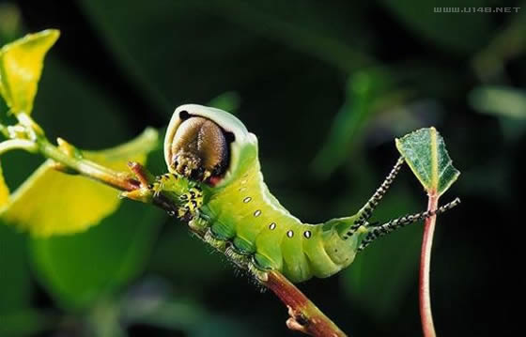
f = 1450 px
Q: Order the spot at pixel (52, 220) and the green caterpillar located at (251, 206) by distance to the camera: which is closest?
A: green caterpillar located at (251, 206)
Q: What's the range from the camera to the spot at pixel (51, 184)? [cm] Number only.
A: 33.2
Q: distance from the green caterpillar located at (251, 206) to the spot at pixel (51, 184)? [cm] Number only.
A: 6.3
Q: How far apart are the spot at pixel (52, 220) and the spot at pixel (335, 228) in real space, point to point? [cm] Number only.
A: 9.0
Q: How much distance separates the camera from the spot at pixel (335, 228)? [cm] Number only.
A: 28.9
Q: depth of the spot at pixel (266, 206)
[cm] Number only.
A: 29.2
